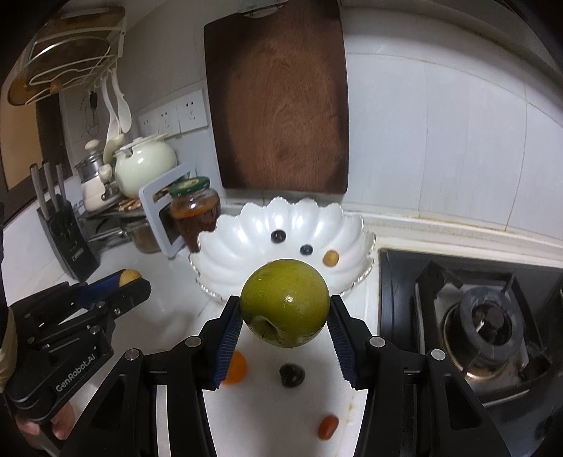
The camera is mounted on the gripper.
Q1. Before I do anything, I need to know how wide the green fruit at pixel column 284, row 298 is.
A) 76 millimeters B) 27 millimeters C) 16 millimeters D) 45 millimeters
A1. D

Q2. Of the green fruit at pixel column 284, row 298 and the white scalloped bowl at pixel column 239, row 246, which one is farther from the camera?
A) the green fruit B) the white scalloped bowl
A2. B

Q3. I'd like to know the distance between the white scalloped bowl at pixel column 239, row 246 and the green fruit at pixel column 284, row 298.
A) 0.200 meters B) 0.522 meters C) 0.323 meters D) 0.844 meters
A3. C

